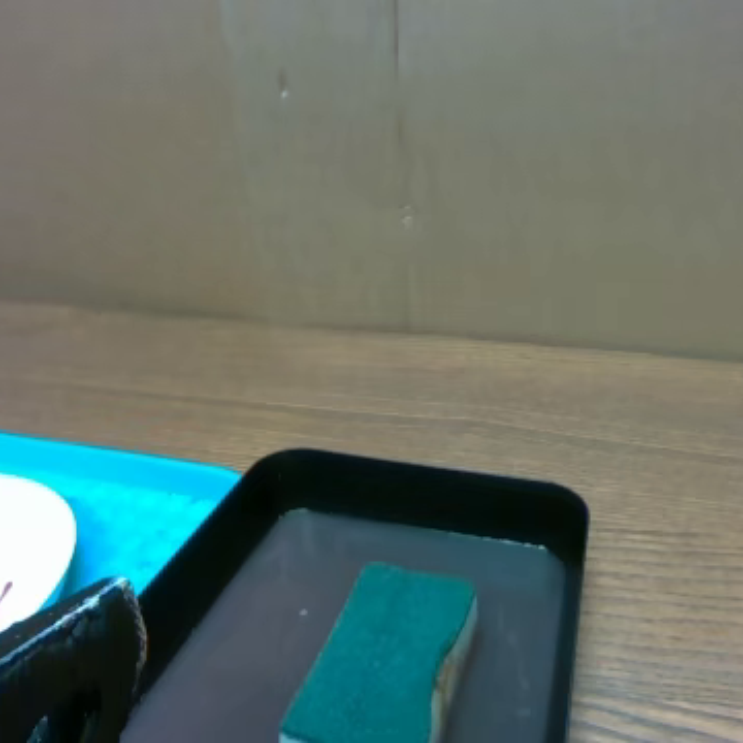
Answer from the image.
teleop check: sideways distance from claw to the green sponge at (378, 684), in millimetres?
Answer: Left by 31 millimetres
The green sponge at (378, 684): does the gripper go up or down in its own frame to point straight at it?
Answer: Down
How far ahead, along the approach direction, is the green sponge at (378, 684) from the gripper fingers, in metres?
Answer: 0.111 metres
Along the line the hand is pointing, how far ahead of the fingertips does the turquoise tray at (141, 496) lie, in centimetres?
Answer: 26.9 centimetres
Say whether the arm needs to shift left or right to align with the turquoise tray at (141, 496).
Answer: Left
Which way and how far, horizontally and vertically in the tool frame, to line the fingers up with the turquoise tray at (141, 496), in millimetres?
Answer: Left by 198 millimetres, down by 172 millimetres
